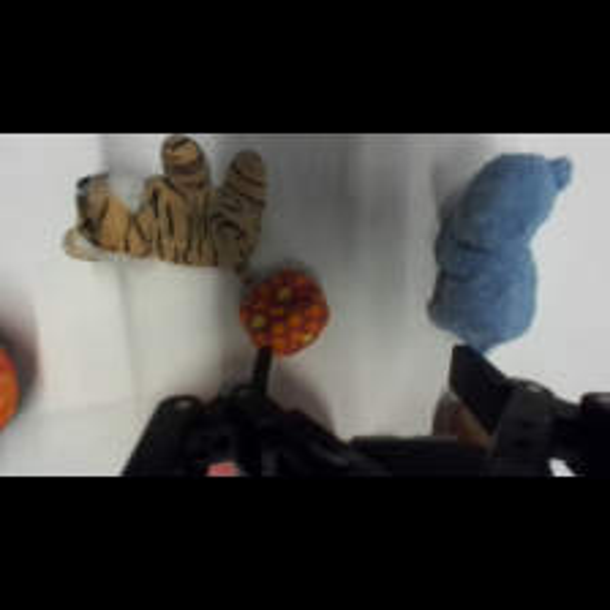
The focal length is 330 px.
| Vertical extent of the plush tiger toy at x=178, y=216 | 8.2 cm. |
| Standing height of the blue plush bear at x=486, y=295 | 7.8 cm. |
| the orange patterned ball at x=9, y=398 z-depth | 24.4 cm. |
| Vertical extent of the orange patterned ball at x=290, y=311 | 4.8 cm. |
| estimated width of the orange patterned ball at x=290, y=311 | 6.9 cm. |
